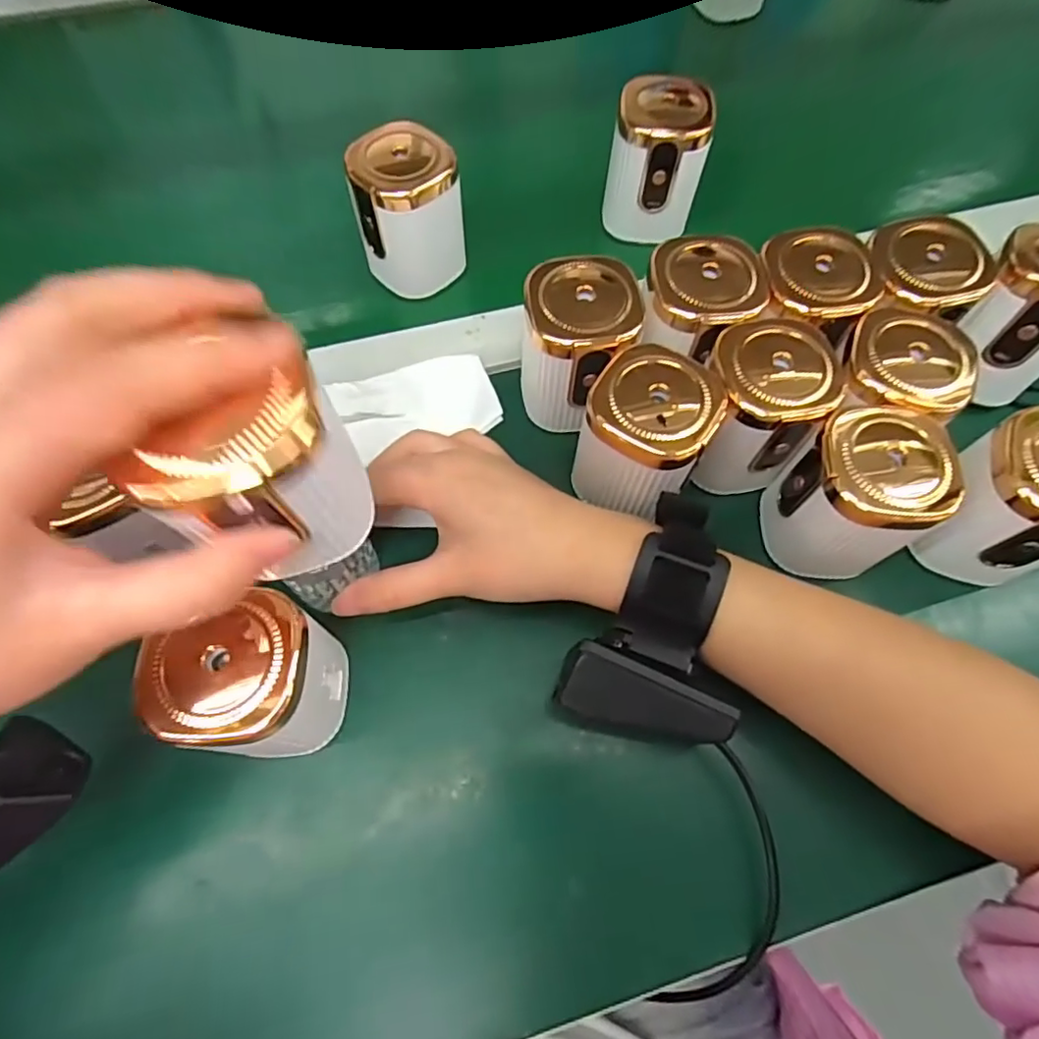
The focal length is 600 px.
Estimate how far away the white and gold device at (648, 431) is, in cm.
28.0
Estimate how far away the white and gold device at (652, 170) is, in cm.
35.8
